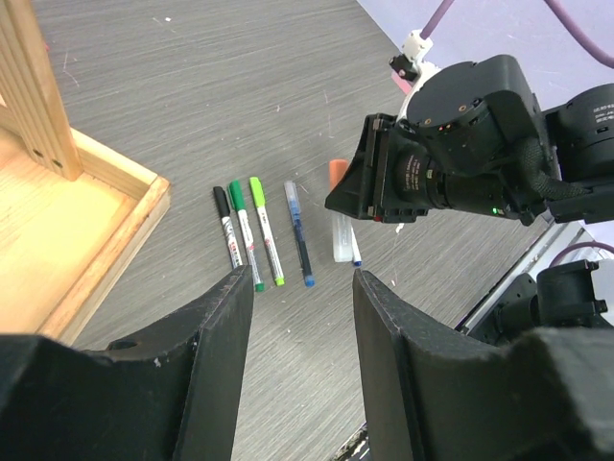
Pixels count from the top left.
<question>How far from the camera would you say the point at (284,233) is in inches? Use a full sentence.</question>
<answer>The camera sees the point at (284,233) at a depth of 18.4 inches.</answer>
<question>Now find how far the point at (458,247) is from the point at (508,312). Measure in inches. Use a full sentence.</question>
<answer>The vector from the point at (508,312) to the point at (458,247) has a length of 4.5 inches.</answer>
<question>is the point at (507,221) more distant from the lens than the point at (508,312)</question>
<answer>yes</answer>
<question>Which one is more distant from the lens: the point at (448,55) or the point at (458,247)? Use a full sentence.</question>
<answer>Of the point at (448,55) and the point at (458,247), the more distant from the viewpoint is the point at (448,55).</answer>
